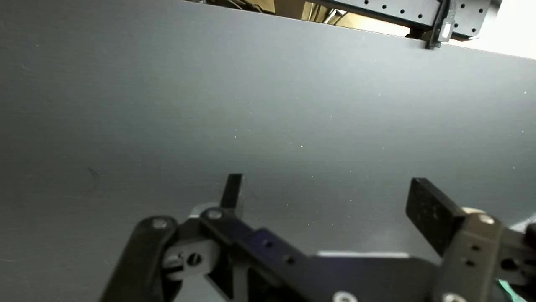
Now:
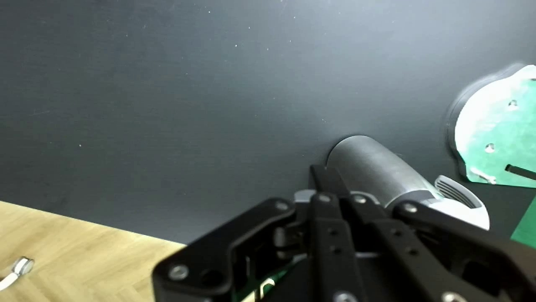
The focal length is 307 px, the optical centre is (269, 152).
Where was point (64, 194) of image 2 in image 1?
out of view
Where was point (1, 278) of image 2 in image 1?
out of view
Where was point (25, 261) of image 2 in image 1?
out of view
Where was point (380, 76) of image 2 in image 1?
hidden
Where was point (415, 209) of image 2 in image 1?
on the gripper
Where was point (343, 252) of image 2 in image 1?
on the gripper
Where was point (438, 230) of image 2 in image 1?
on the gripper
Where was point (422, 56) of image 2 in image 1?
hidden
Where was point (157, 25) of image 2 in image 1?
[251, 217]
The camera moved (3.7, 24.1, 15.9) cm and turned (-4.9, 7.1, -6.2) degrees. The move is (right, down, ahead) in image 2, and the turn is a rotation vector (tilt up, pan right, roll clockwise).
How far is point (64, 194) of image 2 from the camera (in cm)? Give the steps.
In image 1: out of view, so can't triangulate
Depth by eye: about 48.8 cm
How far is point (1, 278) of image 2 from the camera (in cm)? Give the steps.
In image 1: out of view, so can't triangulate
Depth by eye: about 138.8 cm
